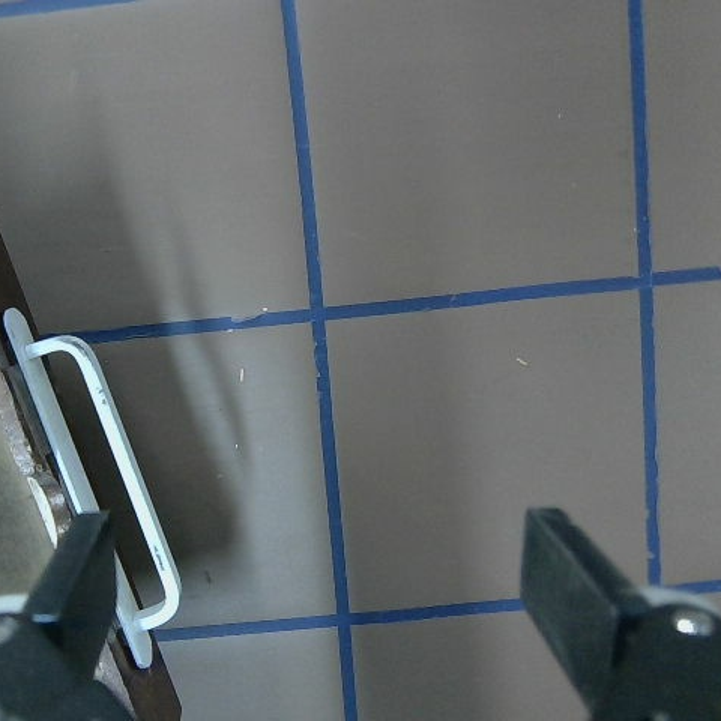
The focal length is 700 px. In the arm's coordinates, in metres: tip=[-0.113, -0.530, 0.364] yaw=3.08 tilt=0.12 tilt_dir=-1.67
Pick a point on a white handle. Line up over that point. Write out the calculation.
White handle: at (137, 622)
Where the gripper would land: (293, 367)
Gap right in the image ≈ -0.088 m
Gap up in the image ≈ -0.121 m
Image right, in the arm's axes = (cos(yaw), sin(yaw)) = (cos(3.08), sin(3.08)) = (-0.998, 0.062)
Image up, in the arm's axes = (-sin(yaw), cos(yaw)) = (-0.062, -0.998)
Move = gap right × image right + gap up × image up = -0.088 × (-0.998, 0.062) + (-0.121) × (-0.062, -0.998) = (0.095, 0.115) m
New position = tip + move = (-0.113, -0.530) + (0.095, 0.115) = (-0.018, -0.415) m
Distance to move = √(0.095² + 0.115²) = 0.149 m
Lined up to begin with (within 0.02 m)? 0.149 ≥ 0.02, so no
